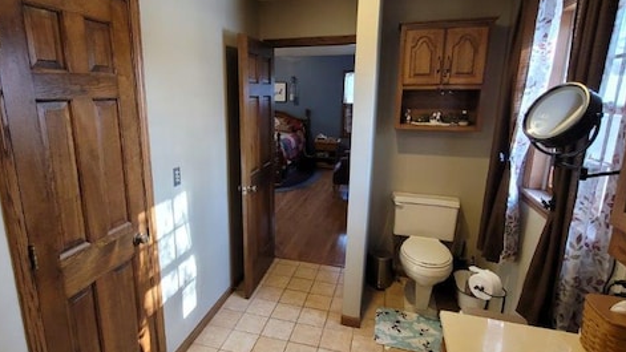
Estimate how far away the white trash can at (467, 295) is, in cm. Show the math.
Edges: (456, 270), (479, 310)
True size ≈ 33.4 cm
Size in pixels = sqrt((479 - 456)^2 + (310 - 270)^2) = 46 px
Focal length ≈ 350 px
Distance = focal length * true size / size in pixels = 350 * 33.4 / 46 = 254.1 cm
